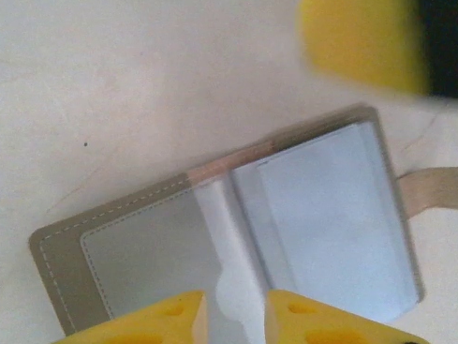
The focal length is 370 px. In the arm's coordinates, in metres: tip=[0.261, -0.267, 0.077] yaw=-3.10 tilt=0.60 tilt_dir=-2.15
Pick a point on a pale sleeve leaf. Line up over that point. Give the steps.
Pale sleeve leaf: pixel (234, 298)
Spot straight below the gripper: (183, 262)
Error right in the image ≈ 0.021 m
Error up in the image ≈ -0.017 m
Image right, in the arm's axes = (cos(yaw), sin(yaw)) = (cos(-3.10), sin(-3.10)) = (-0.999, -0.042)
Image up, in the arm's axes = (-sin(yaw), cos(yaw)) = (0.042, -0.999)
Move = error right × image right + error up × image up = 0.021 × (-0.999, -0.042) + (-0.017) × (0.042, -0.999) = (-0.022, 0.016) m
Target = tip + move = (0.261, -0.267) + (-0.022, 0.016) = (0.239, -0.251) m
Length of the move = √((-0.022)² + 0.016²) = 0.027 m
Lined up to begin with (within 0.02 m)? 0.027 ≥ 0.02, so no
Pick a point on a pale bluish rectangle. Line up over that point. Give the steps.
Pale bluish rectangle: pixel (333, 219)
Spot straight below the gripper: (183, 262)
Error right in the image ≈ 0.072 m
Error up in the image ≈ 0.013 m
Image right, in the arm's axes = (cos(yaw), sin(yaw)) = (cos(-3.10), sin(-3.10)) = (-0.999, -0.042)
Image up, in the arm's axes = (-sin(yaw), cos(yaw)) = (0.042, -0.999)
Move = error right × image right + error up × image up = 0.072 × (-0.999, -0.042) + 0.013 × (0.042, -0.999) = (-0.071, -0.016) m
Target = tip + move = (0.261, -0.267) + (-0.071, -0.016) = (0.190, -0.283) m
Length of the move = √((-0.071)² + (-0.016)²) = 0.073 m
Lined up to begin with (within 0.02 m)? 0.073 ≥ 0.02, so no
